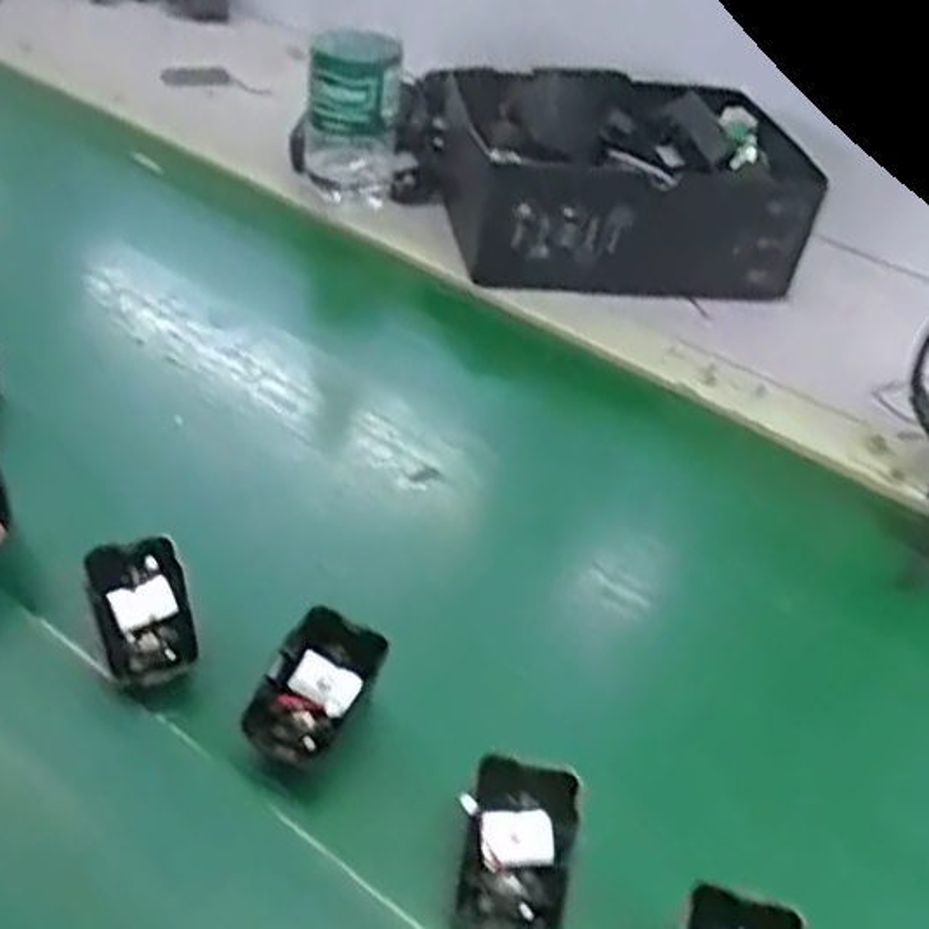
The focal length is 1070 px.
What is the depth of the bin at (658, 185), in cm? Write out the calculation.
Opposite edges: (438, 170), (826, 195)
Physical size ~ 28.8 cm
Size in the image = sqrt((826 - 438)**2 + (195 - 170)**2) = 389 px
Depth = focal length * physical size / size in the image = 1070 * 28.8 / 389 = 79.2 cm
